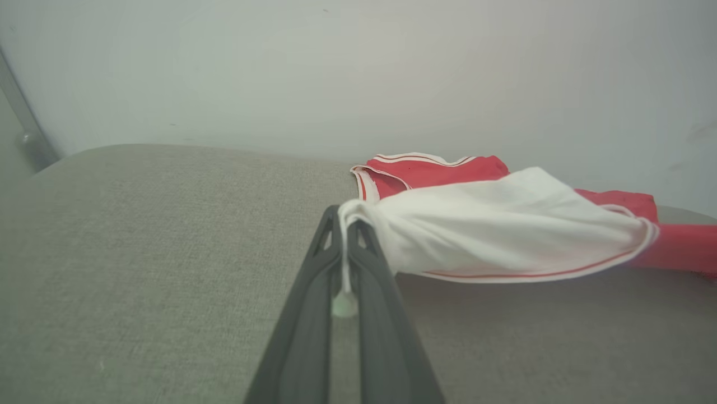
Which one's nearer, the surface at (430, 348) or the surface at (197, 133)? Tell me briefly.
It looks like the surface at (430, 348) is nearer.
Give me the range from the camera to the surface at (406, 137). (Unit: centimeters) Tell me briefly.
55.4 cm or so.
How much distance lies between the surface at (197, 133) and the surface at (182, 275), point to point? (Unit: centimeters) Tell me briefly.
Around 43.6 cm.
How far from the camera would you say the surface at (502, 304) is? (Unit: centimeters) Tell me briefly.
It's about 22.5 cm away.
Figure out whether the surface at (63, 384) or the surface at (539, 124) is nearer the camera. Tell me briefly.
The surface at (63, 384) is nearer.
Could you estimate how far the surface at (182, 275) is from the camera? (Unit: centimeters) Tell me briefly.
Its depth is about 20.3 cm.
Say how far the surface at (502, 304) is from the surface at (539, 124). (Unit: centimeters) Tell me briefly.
Just about 46.3 cm.
